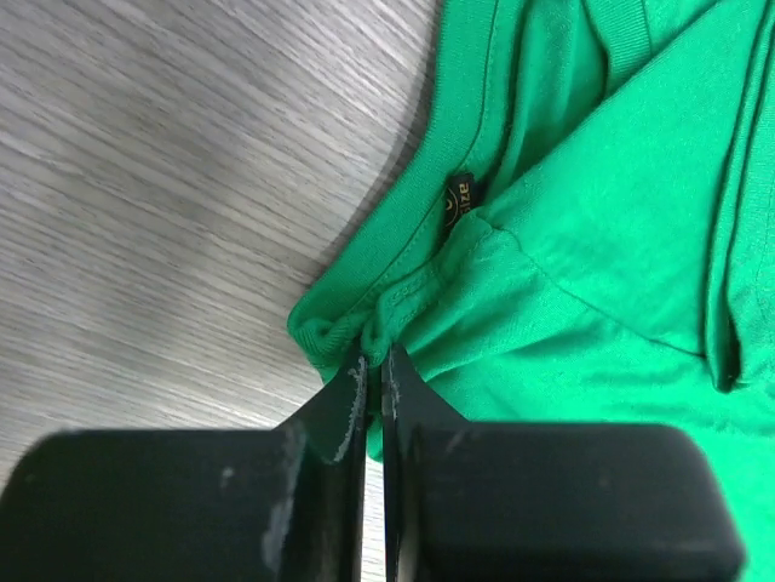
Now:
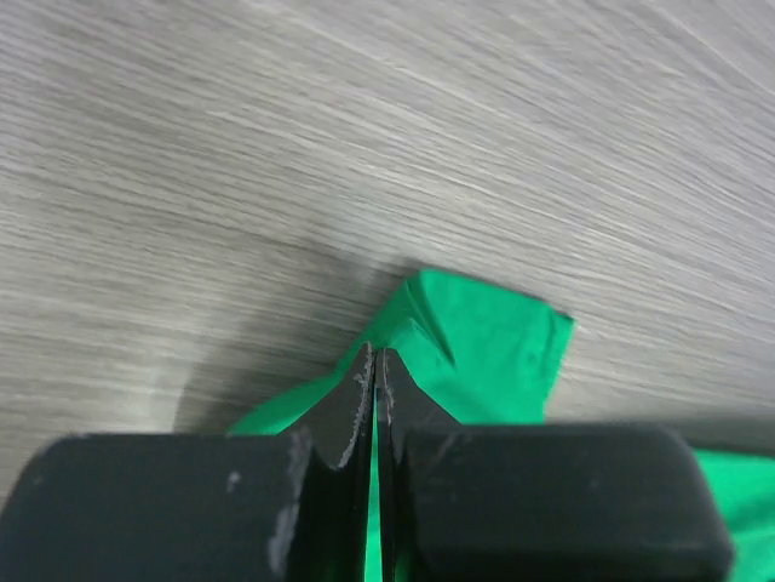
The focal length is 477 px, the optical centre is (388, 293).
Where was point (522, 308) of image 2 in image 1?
out of view
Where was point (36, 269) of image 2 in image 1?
out of view
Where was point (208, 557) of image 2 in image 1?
on the gripper
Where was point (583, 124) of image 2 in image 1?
out of view
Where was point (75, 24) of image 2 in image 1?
out of view
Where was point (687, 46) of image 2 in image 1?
out of view
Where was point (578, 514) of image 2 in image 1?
on the gripper
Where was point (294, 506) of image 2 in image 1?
on the gripper
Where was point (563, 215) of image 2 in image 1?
out of view
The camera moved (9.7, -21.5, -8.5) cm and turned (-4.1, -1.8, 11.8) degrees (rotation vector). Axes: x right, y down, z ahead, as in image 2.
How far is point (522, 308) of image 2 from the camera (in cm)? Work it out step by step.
In image 1: out of view, so can't triangulate
Depth ≈ 22.1 cm
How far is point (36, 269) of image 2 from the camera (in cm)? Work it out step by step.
In image 1: out of view, so can't triangulate
Depth ≈ 15.2 cm
